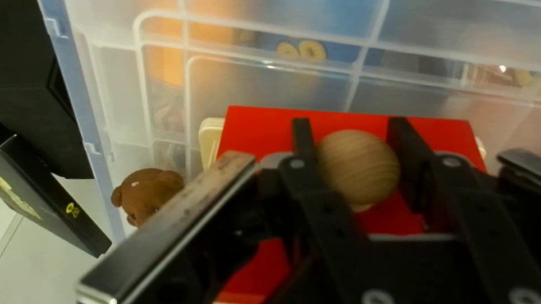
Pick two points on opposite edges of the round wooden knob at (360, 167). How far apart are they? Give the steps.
Physical size ~ 3.1 cm
Edges: (328, 135), (388, 195)
Size in pixels = sqrt((388 - 328)**2 + (195 - 135)**2) = 85 px
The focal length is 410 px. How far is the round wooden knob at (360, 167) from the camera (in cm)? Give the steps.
Depth = focal length * physical size / size in pixels = 410 * 3.1 / 85 = 15.0 cm
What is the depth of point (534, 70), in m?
0.190
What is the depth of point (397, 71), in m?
0.195
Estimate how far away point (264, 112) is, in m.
0.196
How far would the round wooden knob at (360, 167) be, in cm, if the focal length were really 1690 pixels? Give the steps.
Depth = focal length * physical size / size in pixels = 1690 * 3.1 / 85 = 61.6 cm
